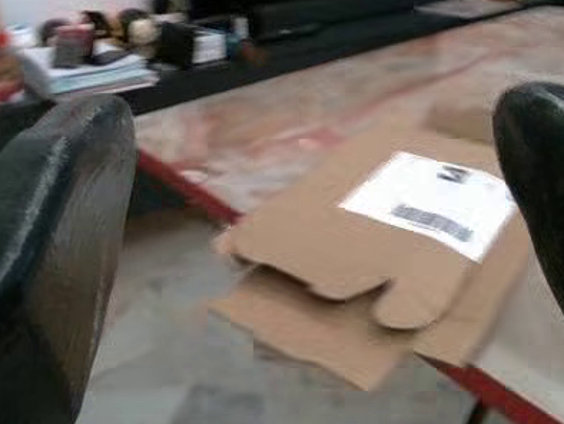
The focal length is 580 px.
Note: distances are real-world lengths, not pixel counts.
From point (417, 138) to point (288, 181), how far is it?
0.125m

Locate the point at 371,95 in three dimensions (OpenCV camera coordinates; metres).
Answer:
(0.096, -0.126, 0.619)

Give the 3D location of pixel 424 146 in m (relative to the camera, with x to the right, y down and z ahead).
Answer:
(0.115, -0.054, 0.473)

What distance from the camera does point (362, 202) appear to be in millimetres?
389

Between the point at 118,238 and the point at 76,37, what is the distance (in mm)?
1202

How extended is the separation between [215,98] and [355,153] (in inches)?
9.29

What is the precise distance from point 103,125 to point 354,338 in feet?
0.747

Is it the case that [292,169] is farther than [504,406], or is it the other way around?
[292,169]

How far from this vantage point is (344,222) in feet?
1.209

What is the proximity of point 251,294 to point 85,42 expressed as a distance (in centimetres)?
102.3

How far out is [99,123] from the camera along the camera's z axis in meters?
0.079

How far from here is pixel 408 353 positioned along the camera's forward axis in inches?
11.00

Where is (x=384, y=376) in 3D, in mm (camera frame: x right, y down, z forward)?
(45, 73, 268)

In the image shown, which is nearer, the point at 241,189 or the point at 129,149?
the point at 129,149

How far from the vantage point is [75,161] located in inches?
2.70

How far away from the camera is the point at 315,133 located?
1.723ft

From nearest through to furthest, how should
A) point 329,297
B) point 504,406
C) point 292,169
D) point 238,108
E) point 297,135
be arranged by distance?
point 504,406 < point 329,297 < point 292,169 < point 297,135 < point 238,108

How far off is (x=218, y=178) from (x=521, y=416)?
0.274 meters

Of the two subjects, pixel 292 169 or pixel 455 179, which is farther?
pixel 292 169

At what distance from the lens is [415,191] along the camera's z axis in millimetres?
399

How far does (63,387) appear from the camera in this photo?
2.77 inches

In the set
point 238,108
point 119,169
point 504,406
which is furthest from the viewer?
point 238,108

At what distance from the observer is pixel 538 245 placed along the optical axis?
0.094 meters
